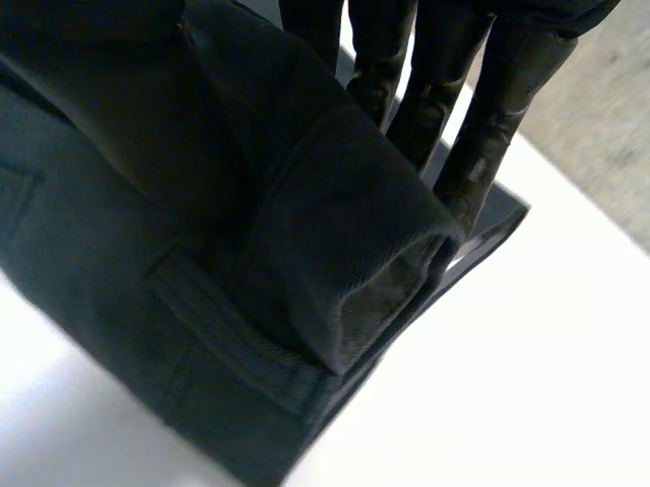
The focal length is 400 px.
(1) What is the depth value of point (585, 376) in cm? A rough figure will do. Reply in plain English.
Solution: Approximately 27 centimetres.
(2) Is point (560, 381) at a shallower depth than point (563, 142)?
Solution: Yes
(3) What distance separates point (628, 315) from the camera in cm? A rough figure will do. Reply in plain English.
Solution: 38 centimetres from the camera.
(4) dist point (628, 315) to point (459, 305) in cm? A rough figure will do. Reply in plain English.
Solution: The distance is about 25 centimetres.
(5) If I'm looking through this camera, how far away is point (588, 318) in cm? A rough figure will do. Reply in plain English.
Solution: It's about 33 centimetres away.
(6) Depth estimate for point (630, 423), please. (Unit: cm) A rough figure will do. Reply in plain English.
Solution: Point (630, 423) sits about 26 centimetres away.
